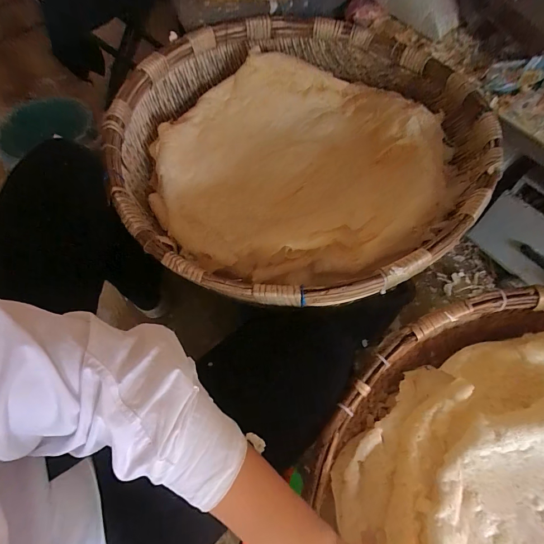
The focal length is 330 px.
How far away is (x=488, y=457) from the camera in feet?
1.304

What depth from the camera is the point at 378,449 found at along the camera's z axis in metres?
0.440

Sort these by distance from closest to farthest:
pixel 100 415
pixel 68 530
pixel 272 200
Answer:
pixel 100 415, pixel 68 530, pixel 272 200

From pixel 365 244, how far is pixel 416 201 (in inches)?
4.92

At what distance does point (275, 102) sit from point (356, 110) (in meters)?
0.192

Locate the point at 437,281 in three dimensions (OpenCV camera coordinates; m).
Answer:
(0.476, 0.028, 0.949)

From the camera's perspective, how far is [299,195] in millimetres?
703

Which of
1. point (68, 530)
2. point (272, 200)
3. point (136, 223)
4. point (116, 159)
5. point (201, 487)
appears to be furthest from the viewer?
point (272, 200)

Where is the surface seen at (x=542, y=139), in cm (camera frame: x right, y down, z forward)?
(52.8, -25.8, 64.5)

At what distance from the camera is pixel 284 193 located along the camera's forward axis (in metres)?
0.705

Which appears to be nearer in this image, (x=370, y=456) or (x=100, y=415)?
(x=100, y=415)

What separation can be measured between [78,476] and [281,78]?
83.4 cm

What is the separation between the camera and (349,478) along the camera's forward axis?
43.2 centimetres

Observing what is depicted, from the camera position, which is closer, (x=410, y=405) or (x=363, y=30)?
(x=410, y=405)

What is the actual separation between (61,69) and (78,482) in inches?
59.52

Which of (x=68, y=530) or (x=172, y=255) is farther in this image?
(x=172, y=255)

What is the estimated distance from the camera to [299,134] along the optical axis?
0.780 metres

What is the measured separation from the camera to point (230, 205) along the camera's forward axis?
705mm

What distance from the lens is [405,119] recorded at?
655 mm

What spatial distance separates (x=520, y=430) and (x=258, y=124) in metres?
0.752

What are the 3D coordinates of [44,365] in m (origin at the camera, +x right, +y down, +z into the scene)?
(-0.142, 0.058, 0.206)

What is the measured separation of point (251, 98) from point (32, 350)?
75.2 centimetres

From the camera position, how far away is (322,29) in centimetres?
75.9
